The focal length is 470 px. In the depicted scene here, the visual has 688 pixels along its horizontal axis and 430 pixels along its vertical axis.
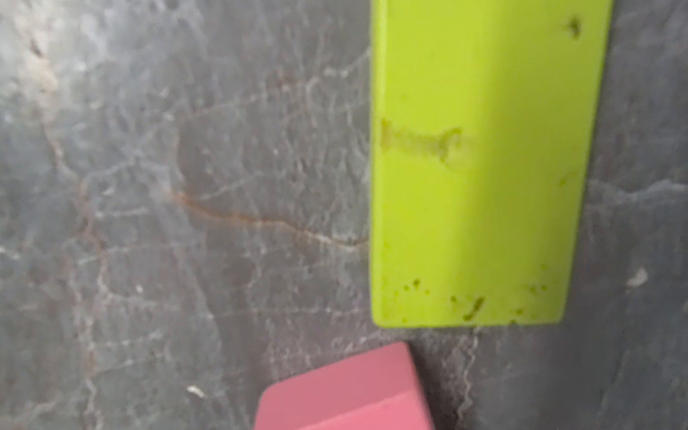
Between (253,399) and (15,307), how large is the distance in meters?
0.04

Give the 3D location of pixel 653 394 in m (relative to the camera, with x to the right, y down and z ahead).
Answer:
(0.065, 0.035, 0.090)

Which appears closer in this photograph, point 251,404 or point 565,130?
point 565,130

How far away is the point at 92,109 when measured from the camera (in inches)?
2.95

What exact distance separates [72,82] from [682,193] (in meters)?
0.10

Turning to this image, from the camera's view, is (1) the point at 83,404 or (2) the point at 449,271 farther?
(1) the point at 83,404

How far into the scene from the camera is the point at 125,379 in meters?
0.09

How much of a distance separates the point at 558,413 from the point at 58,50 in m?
0.11

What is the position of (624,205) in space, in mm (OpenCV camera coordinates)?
(50, -2, 79)

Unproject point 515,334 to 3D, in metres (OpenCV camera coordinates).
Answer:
(0.033, 0.021, 0.086)

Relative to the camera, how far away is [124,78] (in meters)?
0.07

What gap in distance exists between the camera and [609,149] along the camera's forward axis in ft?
0.25

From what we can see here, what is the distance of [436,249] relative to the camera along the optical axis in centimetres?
6.5

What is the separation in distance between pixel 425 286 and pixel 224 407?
0.159 ft

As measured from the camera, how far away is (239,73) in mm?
74

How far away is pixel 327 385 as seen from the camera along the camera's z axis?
3.20 inches

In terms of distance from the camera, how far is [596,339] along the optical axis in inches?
3.39

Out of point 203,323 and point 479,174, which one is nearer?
point 479,174

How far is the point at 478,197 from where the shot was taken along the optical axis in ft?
0.21

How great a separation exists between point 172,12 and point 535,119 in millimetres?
53

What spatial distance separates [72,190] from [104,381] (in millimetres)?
34
